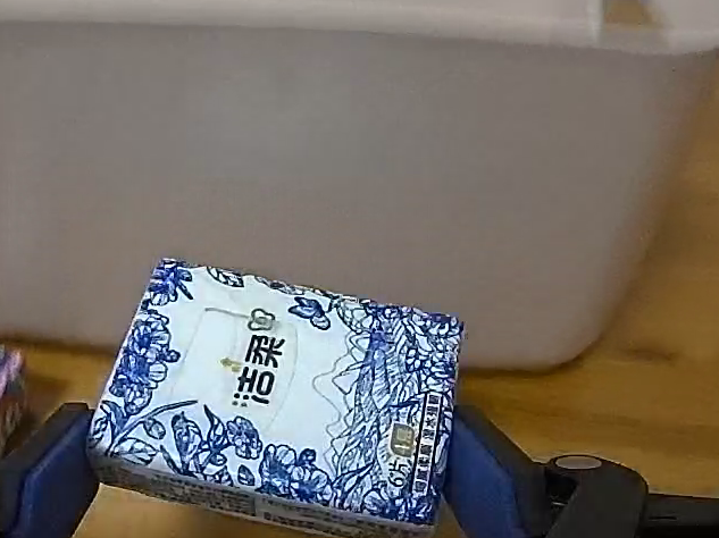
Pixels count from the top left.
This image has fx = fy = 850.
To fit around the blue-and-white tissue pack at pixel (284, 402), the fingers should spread 56 mm.
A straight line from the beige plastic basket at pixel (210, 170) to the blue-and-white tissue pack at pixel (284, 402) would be 66 mm long.
